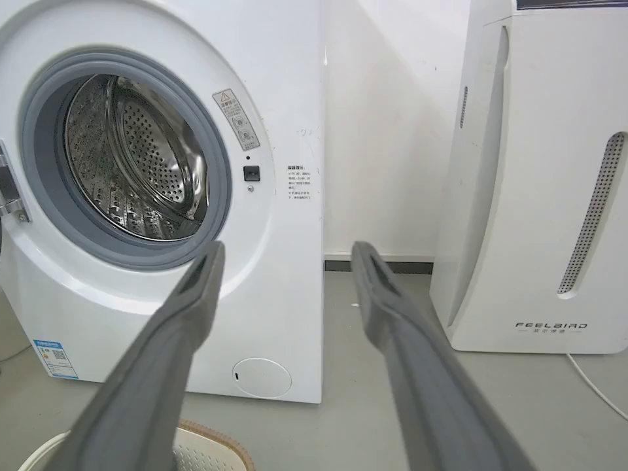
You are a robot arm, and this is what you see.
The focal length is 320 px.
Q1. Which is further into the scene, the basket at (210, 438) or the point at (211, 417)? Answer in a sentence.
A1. When the basket at (210, 438) and the point at (211, 417) are compared by camera distance, the farther is the point at (211, 417).

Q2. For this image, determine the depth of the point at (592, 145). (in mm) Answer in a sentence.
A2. The z-distance from the camera to the point at (592, 145) is 523 millimeters.

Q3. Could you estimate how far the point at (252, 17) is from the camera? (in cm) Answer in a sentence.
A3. The depth of the point at (252, 17) is 34.5 centimeters.

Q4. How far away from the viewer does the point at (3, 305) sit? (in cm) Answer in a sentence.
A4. From where the picture was taken, the point at (3, 305) is about 93.3 centimeters away.

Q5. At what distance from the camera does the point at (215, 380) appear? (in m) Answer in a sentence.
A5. Relative to the camera, the point at (215, 380) sits at a depth of 0.612 meters.

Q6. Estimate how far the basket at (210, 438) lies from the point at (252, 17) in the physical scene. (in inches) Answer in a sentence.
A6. Going straight from the point at (252, 17) to the basket at (210, 438) covers 21.3 inches.

